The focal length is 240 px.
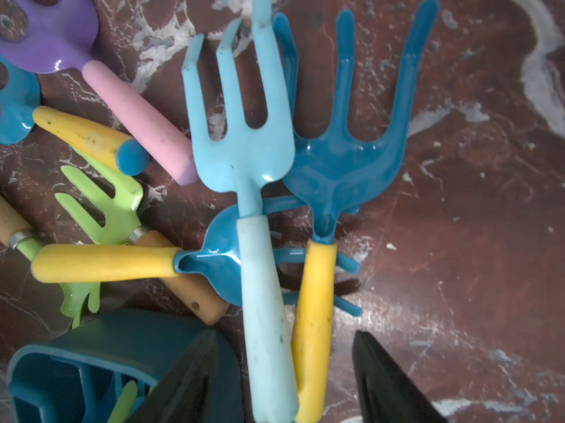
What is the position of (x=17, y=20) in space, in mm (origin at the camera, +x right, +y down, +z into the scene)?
(-223, -150, 197)

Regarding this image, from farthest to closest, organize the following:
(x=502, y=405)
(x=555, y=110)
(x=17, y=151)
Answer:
(x=17, y=151) > (x=502, y=405) > (x=555, y=110)

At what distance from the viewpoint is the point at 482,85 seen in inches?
4.80

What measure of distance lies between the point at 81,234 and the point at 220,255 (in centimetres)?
16.3

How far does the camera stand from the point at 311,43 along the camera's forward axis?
140mm

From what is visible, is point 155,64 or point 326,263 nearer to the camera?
point 326,263

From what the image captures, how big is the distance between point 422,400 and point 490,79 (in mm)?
142

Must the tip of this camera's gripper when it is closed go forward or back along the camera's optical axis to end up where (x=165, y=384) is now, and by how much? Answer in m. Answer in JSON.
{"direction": "back", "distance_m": 0.028}

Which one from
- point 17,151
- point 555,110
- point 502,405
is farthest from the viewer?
point 17,151

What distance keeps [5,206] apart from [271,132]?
0.277 m

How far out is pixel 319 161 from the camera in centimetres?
13.7

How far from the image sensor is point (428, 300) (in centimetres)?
14.8

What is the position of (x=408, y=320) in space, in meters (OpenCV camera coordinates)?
(0.081, 0.065, 0.154)

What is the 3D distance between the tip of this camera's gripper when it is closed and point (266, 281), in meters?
0.038

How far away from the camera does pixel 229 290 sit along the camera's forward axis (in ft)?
0.520

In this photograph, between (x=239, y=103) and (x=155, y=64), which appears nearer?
(x=239, y=103)

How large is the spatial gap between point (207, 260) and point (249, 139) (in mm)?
77

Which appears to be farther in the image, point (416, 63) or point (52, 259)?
point (52, 259)

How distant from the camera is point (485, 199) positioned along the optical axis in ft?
0.428

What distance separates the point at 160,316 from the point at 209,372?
0.125 meters

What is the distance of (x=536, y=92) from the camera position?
0.383ft

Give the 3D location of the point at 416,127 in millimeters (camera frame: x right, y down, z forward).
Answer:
(75, -44, 133)

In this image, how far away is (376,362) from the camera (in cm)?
7.6

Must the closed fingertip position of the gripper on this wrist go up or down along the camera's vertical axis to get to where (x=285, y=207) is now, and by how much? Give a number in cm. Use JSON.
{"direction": "up", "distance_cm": 5.2}

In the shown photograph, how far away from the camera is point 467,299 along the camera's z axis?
14.2 centimetres

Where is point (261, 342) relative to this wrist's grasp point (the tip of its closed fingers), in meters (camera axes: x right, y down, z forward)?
(-0.012, 0.015, 0.030)

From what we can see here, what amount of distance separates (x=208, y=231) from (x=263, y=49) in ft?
0.326
